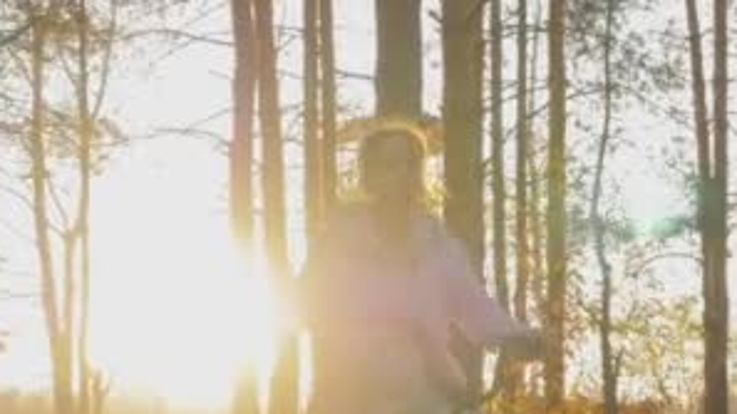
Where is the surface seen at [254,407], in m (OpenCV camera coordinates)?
(-1.34, 2.37, 17.41)

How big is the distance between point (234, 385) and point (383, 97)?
383 inches

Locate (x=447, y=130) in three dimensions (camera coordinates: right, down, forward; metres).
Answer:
(0.62, -0.60, 11.52)

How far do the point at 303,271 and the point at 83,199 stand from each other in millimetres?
31233

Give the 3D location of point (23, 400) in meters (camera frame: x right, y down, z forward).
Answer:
(-18.27, 10.26, 78.72)

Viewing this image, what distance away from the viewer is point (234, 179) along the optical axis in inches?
702

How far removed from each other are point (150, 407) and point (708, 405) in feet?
188

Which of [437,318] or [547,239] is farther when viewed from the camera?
[547,239]

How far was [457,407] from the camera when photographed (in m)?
4.42

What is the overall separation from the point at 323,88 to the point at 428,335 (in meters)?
14.7

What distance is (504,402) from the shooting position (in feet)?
40.5

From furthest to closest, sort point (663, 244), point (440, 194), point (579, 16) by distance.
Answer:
point (663, 244) > point (579, 16) > point (440, 194)

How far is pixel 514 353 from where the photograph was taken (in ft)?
14.3

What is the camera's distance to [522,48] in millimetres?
22261

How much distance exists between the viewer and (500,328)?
14.6ft

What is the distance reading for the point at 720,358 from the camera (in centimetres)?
2030

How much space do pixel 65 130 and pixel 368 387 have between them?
20235 mm

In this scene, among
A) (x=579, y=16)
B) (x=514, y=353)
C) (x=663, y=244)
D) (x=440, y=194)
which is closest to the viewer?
(x=514, y=353)

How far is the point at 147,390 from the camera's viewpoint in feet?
250

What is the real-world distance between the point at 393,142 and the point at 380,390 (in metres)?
0.76

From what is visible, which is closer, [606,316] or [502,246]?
[606,316]

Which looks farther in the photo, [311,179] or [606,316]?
[311,179]

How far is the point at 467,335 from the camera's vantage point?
14.9 ft
